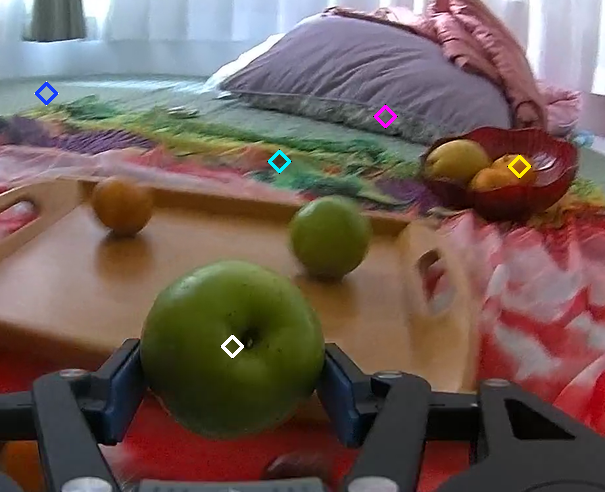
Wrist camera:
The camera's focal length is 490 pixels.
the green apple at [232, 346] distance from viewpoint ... 0.112 metres
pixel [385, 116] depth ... 0.947 metres
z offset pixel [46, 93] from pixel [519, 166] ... 0.614 metres
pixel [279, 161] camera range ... 0.614 metres
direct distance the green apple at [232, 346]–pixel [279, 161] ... 0.518 metres
